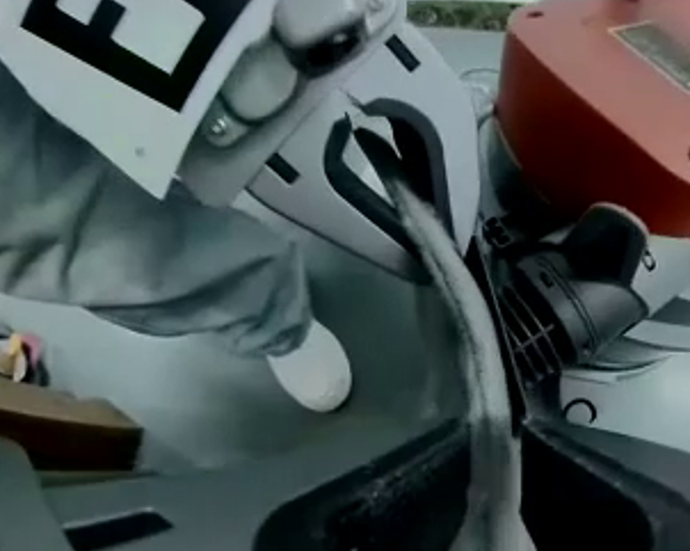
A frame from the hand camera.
<question>What's the depth to the surface at column 419, row 190, in millimetres?</question>
<answer>161 millimetres</answer>
<question>Can you measure the surface at column 213, row 392 to the surface at column 419, row 190, in millimetres?</question>
<answer>666 millimetres</answer>
<question>So how much further back is the surface at column 213, row 392 than the surface at column 302, row 74, then, in millimetres?</question>
<answer>586 millimetres</answer>
<question>What's the camera's distance to the surface at column 652, row 408, in millimetres?</question>
<answer>353 millimetres</answer>
<question>How much farther from the camera is the surface at column 348, row 289 than the surface at column 542, row 17, in millimetres?</question>
<answer>524 millimetres</answer>
<question>How far away does the surface at column 314, row 181 sit from the point where this was shot, in millimetres?</question>
<answer>140 millimetres</answer>
